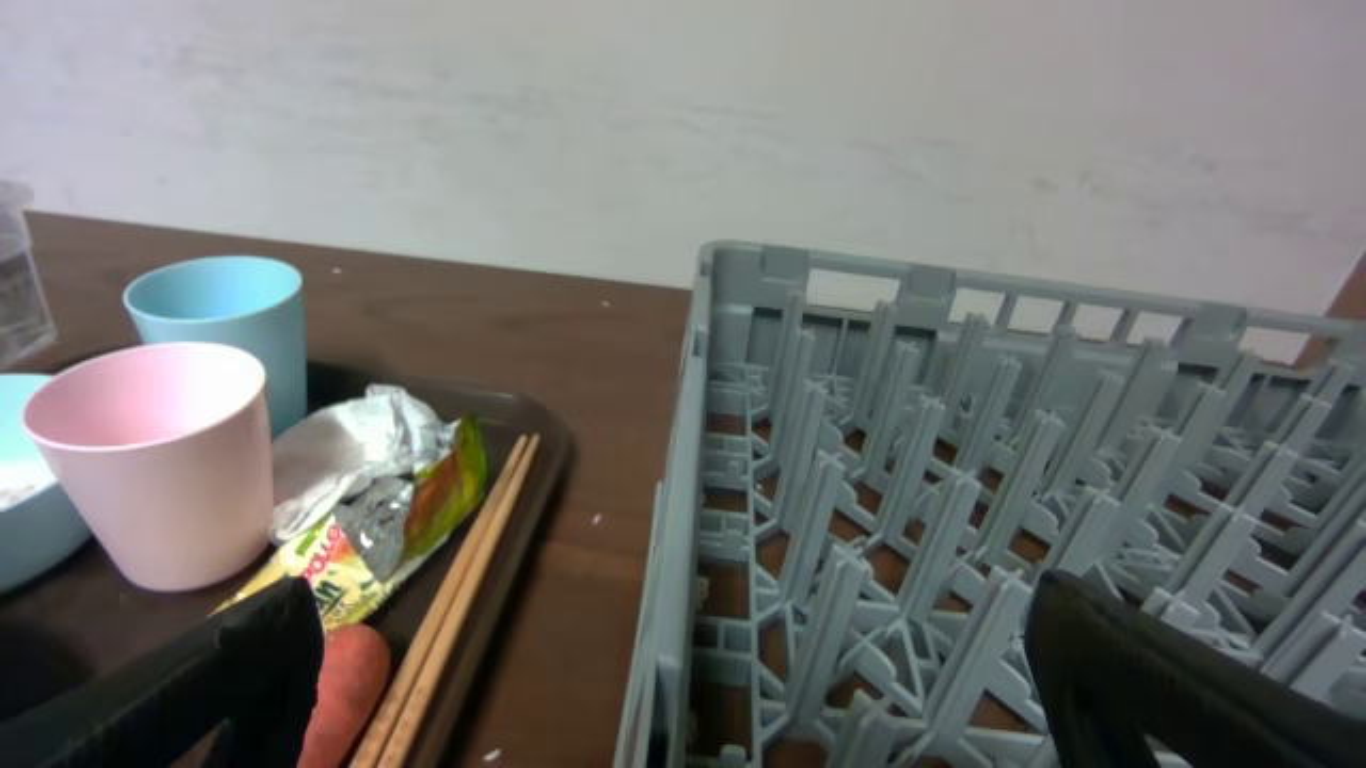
The longest visible dimension of the pinkish-white plastic cup at column 150, row 419 is 0.100 m.
The light-blue cup at column 225, row 299 is at a depth of 0.360 m.
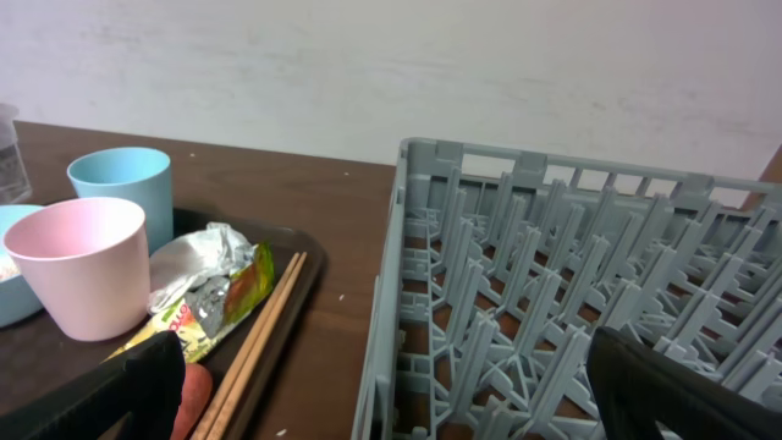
The bowl at column 20, row 304 is at a depth of 0.273 m.
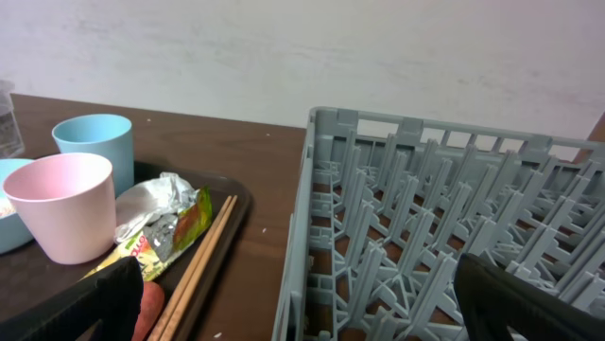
The bowl at column 15, row 235 is at a depth of 0.272 m.
